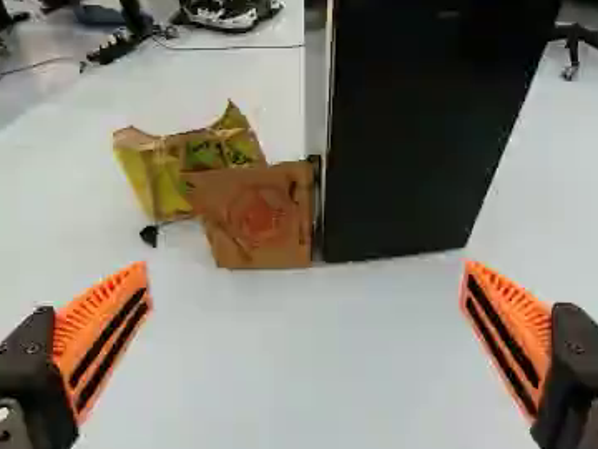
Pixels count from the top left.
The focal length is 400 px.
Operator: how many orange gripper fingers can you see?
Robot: There are two orange gripper fingers.
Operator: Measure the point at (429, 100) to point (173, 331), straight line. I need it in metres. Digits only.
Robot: 0.83
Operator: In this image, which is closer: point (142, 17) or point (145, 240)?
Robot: point (145, 240)
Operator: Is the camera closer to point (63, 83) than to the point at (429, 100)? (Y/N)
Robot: N
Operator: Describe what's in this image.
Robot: A gripper with two orange fingers faces a tall black boxy object and some worn cardboard pieces, one with yellow and green on it, on a pale surface.
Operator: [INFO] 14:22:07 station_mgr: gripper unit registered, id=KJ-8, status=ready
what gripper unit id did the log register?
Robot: The registered gripper unit id is KJ-8.
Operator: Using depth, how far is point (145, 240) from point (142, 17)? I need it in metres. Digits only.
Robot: 1.71
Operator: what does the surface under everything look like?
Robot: Smooth and pale, whitish
